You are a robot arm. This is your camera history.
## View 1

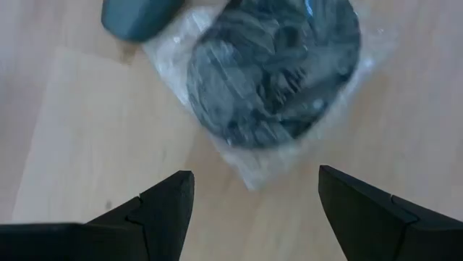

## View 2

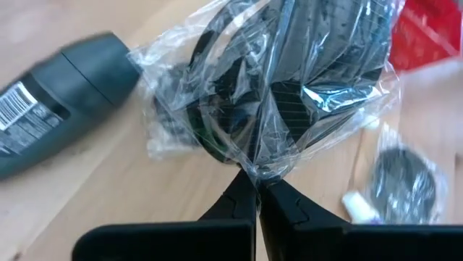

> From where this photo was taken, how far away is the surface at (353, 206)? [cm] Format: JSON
{"estimate_cm": 20.0}
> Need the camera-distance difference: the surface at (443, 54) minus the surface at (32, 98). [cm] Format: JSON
{"estimate_cm": 14.3}
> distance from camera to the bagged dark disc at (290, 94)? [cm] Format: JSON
{"estimate_cm": 7.7}
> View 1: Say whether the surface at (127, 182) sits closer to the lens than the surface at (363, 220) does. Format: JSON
{"estimate": false}
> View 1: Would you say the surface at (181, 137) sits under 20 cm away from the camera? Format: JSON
{"estimate": true}
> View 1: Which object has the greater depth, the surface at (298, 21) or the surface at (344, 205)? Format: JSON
{"estimate": "surface at (298, 21)"}
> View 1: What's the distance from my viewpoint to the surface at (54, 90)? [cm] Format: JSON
{"estimate_cm": 13.7}
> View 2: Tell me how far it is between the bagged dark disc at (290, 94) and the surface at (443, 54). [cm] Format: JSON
{"estimate_cm": 30.0}
